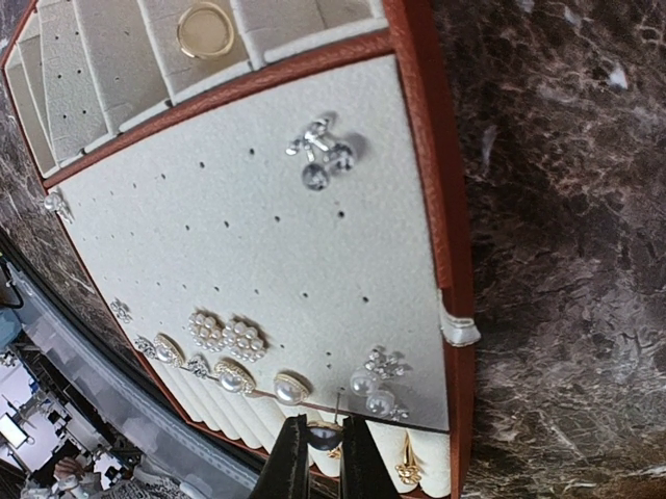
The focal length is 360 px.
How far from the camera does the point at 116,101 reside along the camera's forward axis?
0.248 ft

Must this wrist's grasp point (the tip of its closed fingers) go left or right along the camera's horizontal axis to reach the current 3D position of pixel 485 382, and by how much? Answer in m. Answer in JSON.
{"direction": "right", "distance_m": 0.051}

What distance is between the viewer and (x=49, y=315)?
0.334m

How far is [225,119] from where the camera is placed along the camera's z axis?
0.062 meters

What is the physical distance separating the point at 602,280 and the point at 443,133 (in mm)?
55

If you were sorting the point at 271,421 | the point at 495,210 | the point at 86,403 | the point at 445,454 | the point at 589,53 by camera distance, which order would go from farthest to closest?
the point at 86,403 → the point at 271,421 → the point at 445,454 → the point at 495,210 → the point at 589,53

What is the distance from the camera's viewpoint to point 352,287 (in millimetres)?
69

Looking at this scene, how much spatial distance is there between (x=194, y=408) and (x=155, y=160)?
0.470 feet

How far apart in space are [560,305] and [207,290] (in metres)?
0.093

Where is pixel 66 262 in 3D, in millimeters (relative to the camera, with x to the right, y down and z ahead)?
(-186, 9, 213)

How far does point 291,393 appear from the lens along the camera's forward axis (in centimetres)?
9.7

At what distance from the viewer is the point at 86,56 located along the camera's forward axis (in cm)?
6.8

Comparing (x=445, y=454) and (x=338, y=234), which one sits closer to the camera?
(x=338, y=234)

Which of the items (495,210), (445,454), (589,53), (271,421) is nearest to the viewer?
(589,53)

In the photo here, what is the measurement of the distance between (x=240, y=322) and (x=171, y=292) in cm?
2.9

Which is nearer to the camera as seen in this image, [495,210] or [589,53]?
[589,53]

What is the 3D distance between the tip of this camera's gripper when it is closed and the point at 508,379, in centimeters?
5.8

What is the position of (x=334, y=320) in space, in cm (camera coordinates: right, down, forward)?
(0.3, 1.5, 7.7)

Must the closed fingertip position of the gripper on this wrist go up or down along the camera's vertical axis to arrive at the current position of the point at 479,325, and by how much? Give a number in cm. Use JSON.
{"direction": "up", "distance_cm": 3.1}

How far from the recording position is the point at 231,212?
2.92 inches

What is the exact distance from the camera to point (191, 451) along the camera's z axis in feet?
1.071

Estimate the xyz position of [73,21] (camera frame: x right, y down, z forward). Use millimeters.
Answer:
(-79, -72, 77)

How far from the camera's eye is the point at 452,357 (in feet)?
0.221

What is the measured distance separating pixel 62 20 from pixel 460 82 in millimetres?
117

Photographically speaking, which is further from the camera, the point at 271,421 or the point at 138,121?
the point at 271,421

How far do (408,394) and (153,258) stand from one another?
81 millimetres

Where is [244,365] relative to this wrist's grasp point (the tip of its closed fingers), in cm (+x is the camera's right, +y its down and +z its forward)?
(-2.5, -1.5, 1.4)
